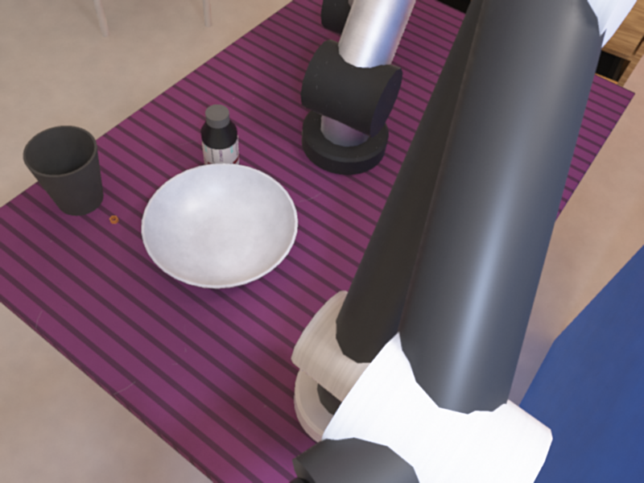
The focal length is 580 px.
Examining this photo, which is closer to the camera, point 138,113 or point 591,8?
point 591,8

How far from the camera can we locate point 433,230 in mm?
306

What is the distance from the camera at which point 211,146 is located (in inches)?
30.00

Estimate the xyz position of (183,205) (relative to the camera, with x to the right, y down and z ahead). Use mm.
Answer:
(-182, -47, 768)

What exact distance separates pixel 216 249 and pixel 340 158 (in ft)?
0.699

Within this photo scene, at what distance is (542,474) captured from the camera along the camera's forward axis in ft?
2.821

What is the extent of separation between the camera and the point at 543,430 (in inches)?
11.81

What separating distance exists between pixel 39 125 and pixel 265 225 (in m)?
1.442

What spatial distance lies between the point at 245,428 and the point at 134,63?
1.790 metres

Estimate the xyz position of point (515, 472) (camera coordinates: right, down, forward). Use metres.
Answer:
(0.091, 0.109, 0.274)

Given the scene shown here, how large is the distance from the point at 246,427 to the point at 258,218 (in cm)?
27.5

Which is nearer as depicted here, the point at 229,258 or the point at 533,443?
the point at 533,443

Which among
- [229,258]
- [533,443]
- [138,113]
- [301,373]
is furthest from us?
[138,113]

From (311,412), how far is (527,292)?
0.364 metres

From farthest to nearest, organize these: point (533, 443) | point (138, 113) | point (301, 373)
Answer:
point (138, 113) > point (301, 373) > point (533, 443)

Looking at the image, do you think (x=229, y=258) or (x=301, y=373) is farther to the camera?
(x=229, y=258)

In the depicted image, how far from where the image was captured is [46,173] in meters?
0.747

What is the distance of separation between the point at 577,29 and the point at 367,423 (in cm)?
21.9

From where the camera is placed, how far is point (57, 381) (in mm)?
1416

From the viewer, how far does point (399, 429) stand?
0.287 metres

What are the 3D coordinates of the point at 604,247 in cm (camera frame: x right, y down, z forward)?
(85.9, 1.8, 177.5)

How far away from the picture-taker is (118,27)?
7.211 feet

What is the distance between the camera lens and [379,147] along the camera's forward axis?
0.829 metres
